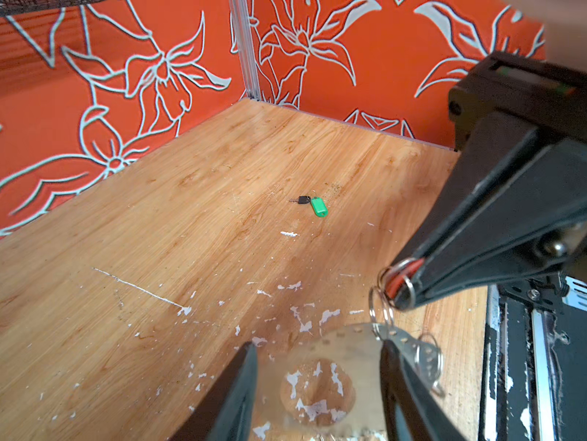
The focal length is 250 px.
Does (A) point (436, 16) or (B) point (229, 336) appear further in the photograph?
(A) point (436, 16)

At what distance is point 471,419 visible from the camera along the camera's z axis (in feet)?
0.78

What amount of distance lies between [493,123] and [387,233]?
1.061 feet

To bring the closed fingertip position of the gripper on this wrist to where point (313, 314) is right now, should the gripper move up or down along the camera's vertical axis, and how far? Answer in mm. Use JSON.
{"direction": "down", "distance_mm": 66}

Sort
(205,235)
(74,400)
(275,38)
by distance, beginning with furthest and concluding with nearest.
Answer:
(275,38) > (205,235) > (74,400)

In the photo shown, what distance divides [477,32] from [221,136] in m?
0.62

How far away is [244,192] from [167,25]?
423 millimetres

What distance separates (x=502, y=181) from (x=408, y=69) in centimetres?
63.4

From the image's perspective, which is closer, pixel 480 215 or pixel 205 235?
pixel 480 215

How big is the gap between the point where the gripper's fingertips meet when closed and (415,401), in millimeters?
40

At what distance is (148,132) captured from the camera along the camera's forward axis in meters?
0.63

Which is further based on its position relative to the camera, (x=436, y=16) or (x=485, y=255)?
(x=436, y=16)

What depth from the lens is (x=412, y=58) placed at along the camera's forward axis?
1.849 feet

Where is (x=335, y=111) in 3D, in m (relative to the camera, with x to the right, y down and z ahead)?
(0.136, -0.319, 0.756)

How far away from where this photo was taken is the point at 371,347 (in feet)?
0.94

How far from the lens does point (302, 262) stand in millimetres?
376

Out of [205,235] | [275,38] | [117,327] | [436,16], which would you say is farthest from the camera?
[275,38]

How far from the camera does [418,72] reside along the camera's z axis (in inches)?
22.55

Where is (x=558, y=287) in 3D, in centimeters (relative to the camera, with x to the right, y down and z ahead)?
(36.0, 8.6, 30.5)

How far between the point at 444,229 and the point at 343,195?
1.249 feet

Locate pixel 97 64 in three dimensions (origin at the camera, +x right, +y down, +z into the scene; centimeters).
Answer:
(-37.7, -28.5, 50.7)

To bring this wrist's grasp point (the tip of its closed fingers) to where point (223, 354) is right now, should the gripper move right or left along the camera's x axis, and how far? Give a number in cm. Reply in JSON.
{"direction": "left", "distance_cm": 8.9}

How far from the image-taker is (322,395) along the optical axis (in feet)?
0.87

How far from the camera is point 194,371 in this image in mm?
296

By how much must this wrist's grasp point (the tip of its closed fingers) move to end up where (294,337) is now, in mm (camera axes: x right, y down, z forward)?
(-6, 85, 211)

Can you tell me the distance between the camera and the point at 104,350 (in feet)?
1.05

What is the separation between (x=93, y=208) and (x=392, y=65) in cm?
71.9
